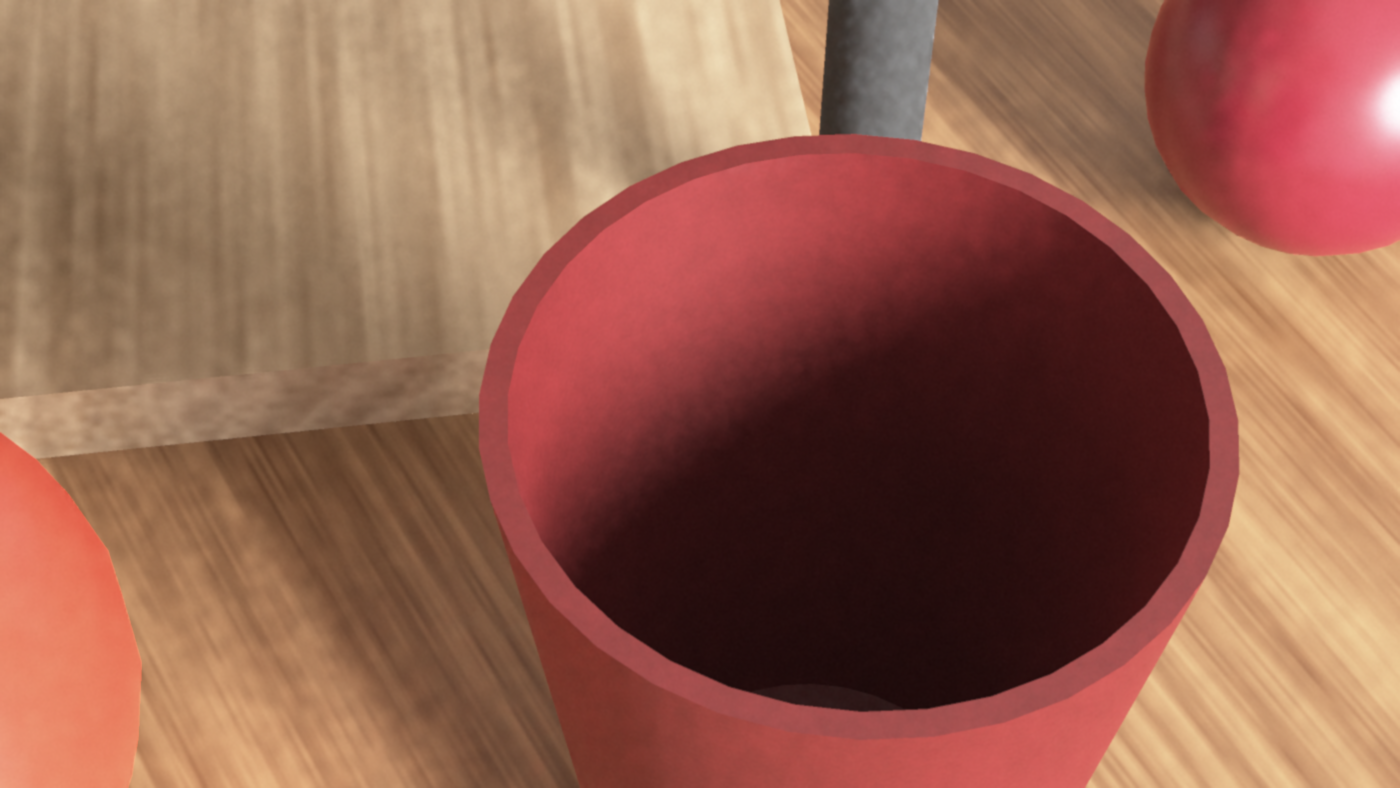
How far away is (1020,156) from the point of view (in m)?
0.406

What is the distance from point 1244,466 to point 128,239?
0.581 ft

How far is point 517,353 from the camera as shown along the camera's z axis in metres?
0.250

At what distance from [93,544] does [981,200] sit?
118mm

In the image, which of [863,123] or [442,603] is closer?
[863,123]

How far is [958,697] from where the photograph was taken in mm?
323

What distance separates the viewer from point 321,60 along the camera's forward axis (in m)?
0.397

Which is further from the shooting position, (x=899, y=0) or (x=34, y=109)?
(x=34, y=109)

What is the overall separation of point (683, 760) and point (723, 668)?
0.300 feet

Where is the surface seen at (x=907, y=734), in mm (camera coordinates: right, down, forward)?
(19, 32, 222)

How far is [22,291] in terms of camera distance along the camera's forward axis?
1.197ft

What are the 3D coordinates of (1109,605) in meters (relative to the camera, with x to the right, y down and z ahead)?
(0.048, 0.025, 0.275)

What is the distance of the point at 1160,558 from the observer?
25.6 cm

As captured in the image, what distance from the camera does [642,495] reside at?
0.962 feet

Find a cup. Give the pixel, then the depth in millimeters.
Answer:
(852, 471), 305 millimeters

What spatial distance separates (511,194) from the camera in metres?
0.378
